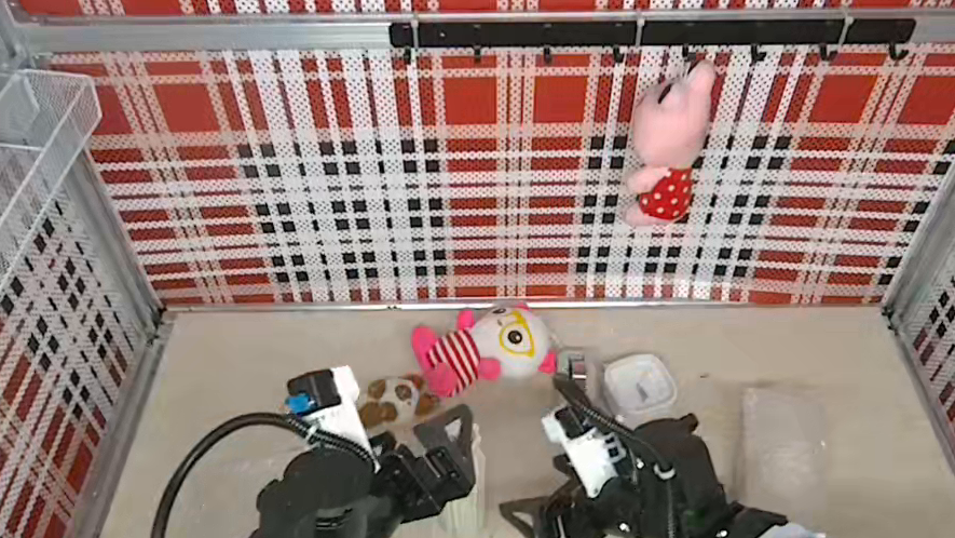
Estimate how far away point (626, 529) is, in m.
0.751
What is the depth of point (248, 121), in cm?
103.2
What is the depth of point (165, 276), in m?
1.239
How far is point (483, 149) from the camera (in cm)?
107.2
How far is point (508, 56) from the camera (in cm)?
96.9
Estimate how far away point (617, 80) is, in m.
0.995
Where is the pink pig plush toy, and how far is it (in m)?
(671, 121), 0.926 m
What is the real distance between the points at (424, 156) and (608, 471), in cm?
54.2
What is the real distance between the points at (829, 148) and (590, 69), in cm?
35.4
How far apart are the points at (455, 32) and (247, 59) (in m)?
0.262
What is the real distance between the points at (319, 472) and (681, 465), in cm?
30.5
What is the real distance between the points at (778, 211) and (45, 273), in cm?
101.1
